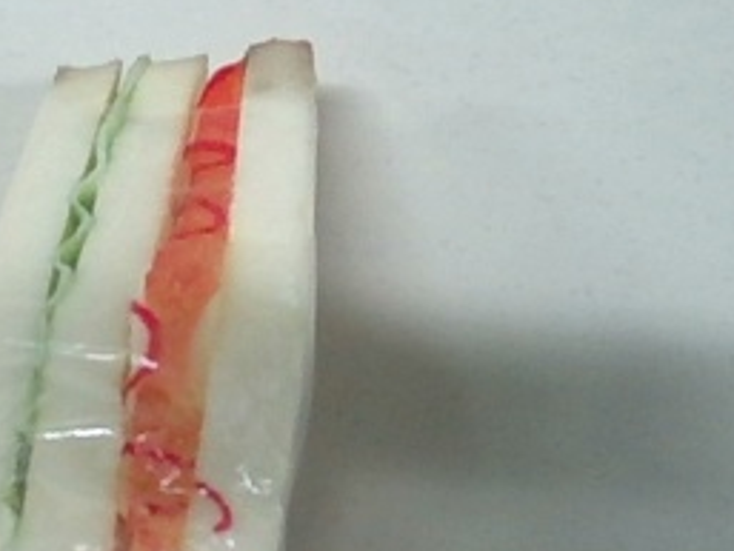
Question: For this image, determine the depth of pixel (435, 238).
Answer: 22.3 cm.

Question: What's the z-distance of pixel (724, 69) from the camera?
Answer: 22.3 cm.

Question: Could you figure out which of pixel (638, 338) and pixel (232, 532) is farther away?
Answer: Pixel (638, 338).

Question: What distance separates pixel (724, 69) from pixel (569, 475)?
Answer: 8.2 cm.

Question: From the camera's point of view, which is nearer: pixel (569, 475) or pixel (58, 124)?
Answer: Pixel (58, 124).

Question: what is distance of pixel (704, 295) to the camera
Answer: 22.9 cm.

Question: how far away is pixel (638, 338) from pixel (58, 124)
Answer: 12.0 cm.

